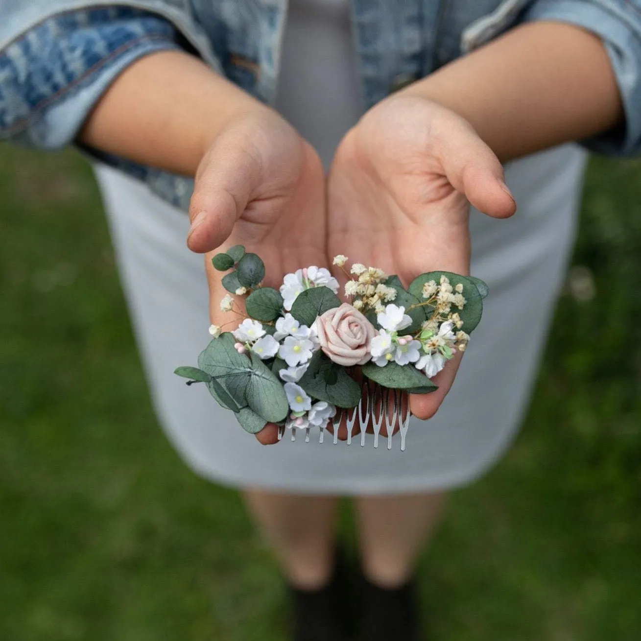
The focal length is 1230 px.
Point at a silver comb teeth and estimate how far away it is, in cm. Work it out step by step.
Pixel: (369, 415)
Endpoints: (278, 438), (409, 407)
Span in pixels = √((409 - 278)² + (438 - 407)²) = 135 px
Actual span ≈ 6.1 cm
Depth = focal length × actual span / span in pixels = 1230 × 6.1 / 135 = 55.6 cm
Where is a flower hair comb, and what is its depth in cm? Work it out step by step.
Pixel: (334, 347)
Endpoints: (178, 368), (475, 327)
Span in pixels = √((475 - 178)² + (368 - 327)²) = 300 px
Actual span ≈ 13.3 cm
Depth = focal length × actual span / span in pixels = 1230 × 13.3 / 300 = 54.5 cm
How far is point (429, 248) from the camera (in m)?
0.561
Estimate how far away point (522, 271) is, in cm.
71.1
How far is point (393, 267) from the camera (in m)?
0.581
